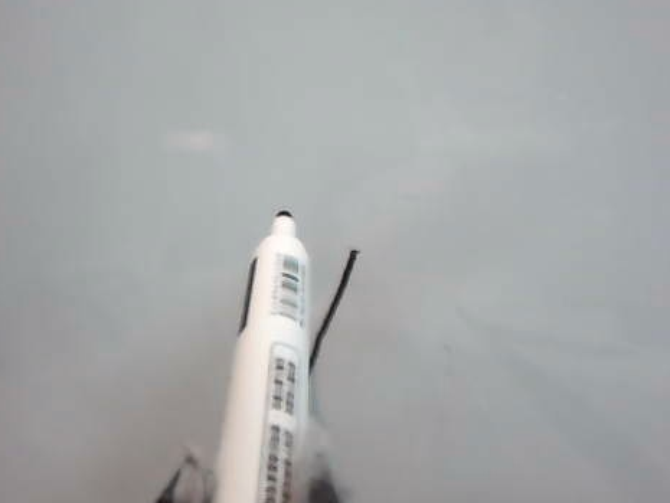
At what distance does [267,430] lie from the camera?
108mm

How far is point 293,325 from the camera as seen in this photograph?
130mm

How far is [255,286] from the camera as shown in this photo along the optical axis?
13.8cm

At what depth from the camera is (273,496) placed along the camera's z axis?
0.317 feet

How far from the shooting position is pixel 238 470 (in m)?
0.101
